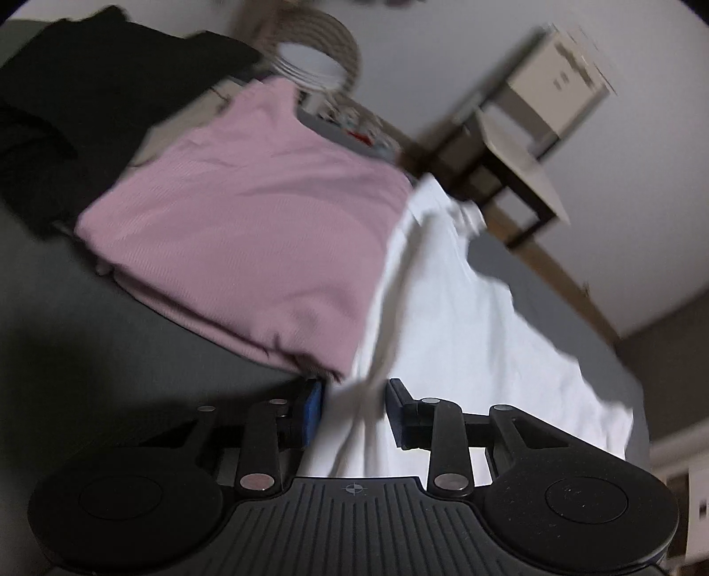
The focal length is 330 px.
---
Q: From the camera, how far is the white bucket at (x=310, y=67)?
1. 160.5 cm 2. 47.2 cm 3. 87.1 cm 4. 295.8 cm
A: 3
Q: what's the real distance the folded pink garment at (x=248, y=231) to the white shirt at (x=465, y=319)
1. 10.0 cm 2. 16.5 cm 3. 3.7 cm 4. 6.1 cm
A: 2
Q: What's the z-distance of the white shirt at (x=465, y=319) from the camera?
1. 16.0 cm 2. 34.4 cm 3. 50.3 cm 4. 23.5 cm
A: 4
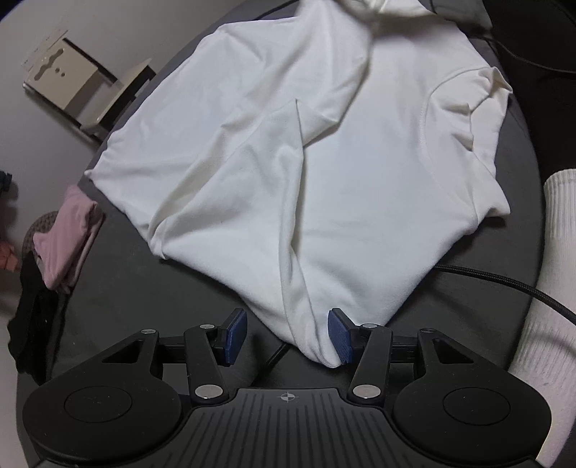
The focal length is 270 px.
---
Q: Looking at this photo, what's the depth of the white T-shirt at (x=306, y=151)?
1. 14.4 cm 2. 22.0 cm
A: 2
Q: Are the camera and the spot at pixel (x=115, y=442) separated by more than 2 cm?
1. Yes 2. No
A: 1
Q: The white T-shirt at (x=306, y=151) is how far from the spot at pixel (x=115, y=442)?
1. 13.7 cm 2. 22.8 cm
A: 2
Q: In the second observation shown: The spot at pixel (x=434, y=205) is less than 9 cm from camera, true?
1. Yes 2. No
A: 2
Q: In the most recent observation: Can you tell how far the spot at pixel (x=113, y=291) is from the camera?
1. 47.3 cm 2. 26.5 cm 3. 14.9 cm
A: 2
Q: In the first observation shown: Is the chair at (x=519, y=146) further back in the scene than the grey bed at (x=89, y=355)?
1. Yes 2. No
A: 1
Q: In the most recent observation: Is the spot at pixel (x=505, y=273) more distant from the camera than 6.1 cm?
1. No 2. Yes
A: 2
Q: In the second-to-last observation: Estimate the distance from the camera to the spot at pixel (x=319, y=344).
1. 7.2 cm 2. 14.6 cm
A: 2
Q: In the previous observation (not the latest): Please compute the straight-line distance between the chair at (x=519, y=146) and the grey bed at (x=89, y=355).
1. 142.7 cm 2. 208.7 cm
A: 1
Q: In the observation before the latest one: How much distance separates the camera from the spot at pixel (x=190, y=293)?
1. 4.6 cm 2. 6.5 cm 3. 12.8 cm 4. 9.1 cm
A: 3
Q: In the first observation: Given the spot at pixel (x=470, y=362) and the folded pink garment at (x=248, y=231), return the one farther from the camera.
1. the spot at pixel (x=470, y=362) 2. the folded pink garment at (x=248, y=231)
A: 1
